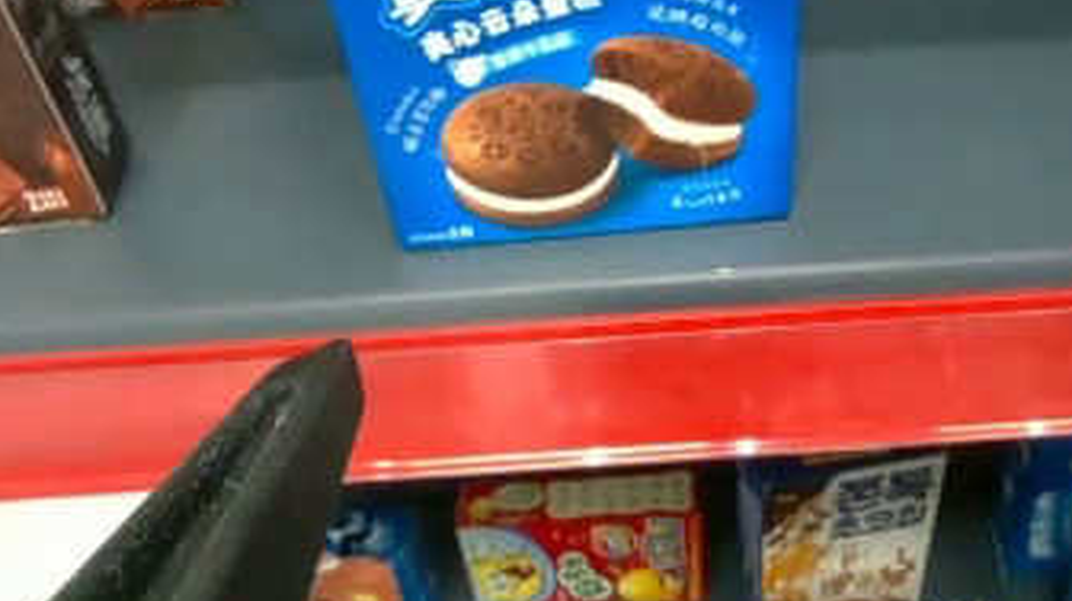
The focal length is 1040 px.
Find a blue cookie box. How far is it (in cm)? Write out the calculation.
Location: (564, 49)
Opposite edges: (347, 51), (798, 51)
Size in pixels = 798 − 347 = 451 px
Real size ≈ 10.8 cm
Distance from the camera = focal length × real size ÷ size in pixels = 1040 × 10.8 ÷ 451 = 24.9 cm
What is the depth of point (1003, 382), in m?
0.283
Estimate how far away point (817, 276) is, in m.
0.279
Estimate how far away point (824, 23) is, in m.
0.382
